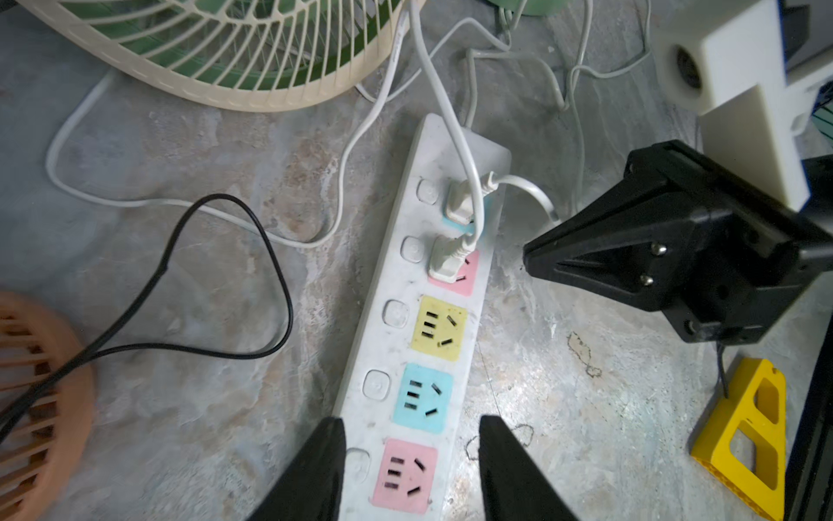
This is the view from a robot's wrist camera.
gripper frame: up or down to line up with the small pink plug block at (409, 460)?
down

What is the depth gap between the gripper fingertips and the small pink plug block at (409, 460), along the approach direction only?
approximately 43 millimeters

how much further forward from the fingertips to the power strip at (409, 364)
approximately 74 millimeters

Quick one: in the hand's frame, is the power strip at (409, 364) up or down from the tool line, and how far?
down: 48 millimeters

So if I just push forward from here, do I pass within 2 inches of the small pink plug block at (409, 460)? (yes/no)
no

